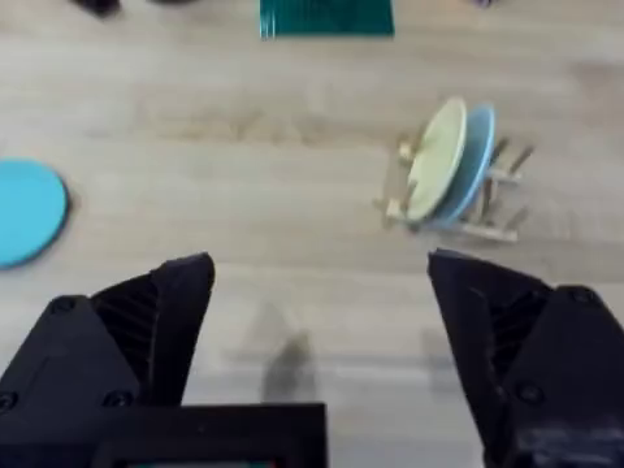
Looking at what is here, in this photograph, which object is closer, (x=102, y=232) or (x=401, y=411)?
(x=401, y=411)

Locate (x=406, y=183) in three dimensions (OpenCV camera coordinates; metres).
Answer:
(0.098, -0.052, 0.491)

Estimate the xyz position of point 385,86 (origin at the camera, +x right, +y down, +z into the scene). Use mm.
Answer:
(83, -168, 537)

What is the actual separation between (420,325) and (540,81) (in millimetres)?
328

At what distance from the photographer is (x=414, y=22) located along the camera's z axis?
1.885 ft

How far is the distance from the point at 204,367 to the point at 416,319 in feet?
0.644

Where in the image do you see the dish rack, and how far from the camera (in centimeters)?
[480,215], 48.1 centimeters

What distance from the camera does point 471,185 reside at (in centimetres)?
37.9

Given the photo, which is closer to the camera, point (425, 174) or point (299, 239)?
point (425, 174)

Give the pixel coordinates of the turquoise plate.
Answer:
(5, 211)

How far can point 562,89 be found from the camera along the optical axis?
0.544 m

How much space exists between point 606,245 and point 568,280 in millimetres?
58

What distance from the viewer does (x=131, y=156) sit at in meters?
0.495

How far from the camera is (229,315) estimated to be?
438 mm

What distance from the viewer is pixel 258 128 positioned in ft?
1.677

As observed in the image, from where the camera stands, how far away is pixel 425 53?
0.557 meters

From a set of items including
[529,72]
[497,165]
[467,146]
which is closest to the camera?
[467,146]

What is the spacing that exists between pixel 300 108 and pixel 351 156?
81mm

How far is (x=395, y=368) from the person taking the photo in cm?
42.6
